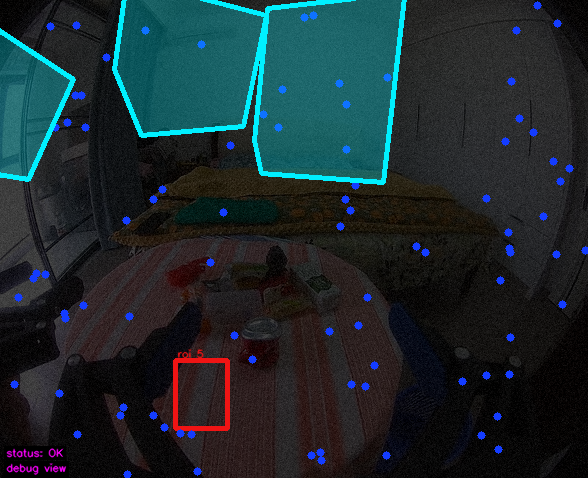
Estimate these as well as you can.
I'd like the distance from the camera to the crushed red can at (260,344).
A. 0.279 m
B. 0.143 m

A.

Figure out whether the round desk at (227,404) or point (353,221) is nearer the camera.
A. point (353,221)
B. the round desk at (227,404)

B.

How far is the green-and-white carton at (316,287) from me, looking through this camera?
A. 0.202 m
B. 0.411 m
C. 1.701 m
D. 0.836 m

B.

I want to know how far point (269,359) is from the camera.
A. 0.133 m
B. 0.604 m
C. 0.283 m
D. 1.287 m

C.

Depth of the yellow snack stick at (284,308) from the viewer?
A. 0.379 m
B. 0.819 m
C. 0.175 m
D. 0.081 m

A.

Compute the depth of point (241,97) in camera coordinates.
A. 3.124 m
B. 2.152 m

B.

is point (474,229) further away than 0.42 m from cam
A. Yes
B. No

A.

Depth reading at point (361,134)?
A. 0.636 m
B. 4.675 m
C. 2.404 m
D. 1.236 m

C.

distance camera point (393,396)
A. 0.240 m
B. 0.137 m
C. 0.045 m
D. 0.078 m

A.

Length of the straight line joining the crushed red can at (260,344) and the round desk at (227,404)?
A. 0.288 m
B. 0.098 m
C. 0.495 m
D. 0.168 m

B.

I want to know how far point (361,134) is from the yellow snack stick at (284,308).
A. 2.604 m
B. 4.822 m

A.

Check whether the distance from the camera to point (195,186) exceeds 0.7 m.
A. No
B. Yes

B.

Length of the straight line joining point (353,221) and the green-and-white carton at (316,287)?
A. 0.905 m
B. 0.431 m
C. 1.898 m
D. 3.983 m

B.

